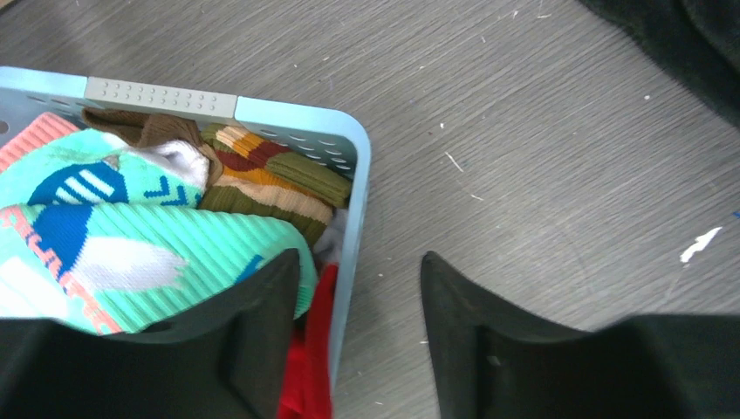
[request] Depth reading at the spot at column 450, row 120?
[reply] ~24.2cm
[request] What's the length of the vector from the spot at column 435, row 357 to the spot at column 668, row 123?
[reply] ~21.7cm
[request] Which is closer: the spot at column 441, row 61, the spot at column 136, row 132?
[reply] the spot at column 136, row 132
[request] Find the depth of the spot at column 278, row 166.
[reply] ~17.8cm
[request] What is the distance between the camera and the spot at column 668, row 123?
[reply] ~22.6cm
[request] I'm trying to tell which is farther from the camera, the spot at column 435, row 357 or the spot at column 298, row 229.
[reply] the spot at column 298, row 229
